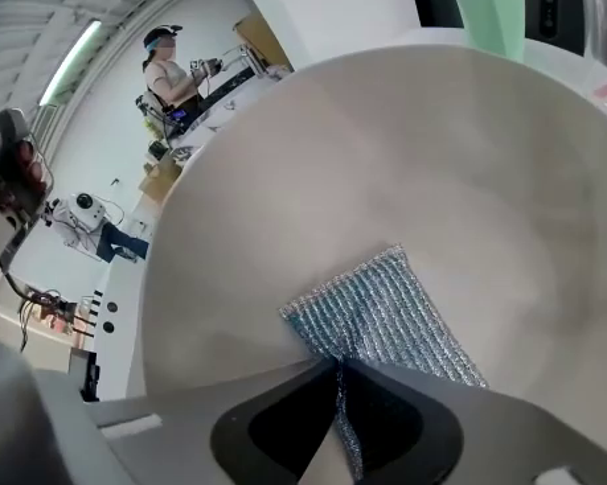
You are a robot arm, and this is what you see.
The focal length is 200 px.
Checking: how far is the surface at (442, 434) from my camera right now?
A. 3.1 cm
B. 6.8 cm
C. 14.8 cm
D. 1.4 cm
A

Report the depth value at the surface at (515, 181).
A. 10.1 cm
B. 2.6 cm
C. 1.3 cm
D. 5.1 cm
A

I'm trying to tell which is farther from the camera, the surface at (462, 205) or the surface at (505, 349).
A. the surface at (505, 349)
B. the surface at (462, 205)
B

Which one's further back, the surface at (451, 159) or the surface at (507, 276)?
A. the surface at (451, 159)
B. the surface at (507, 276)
A

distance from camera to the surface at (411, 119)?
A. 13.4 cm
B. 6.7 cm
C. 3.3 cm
A

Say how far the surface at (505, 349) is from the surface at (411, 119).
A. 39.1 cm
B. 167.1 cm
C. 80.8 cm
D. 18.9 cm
D

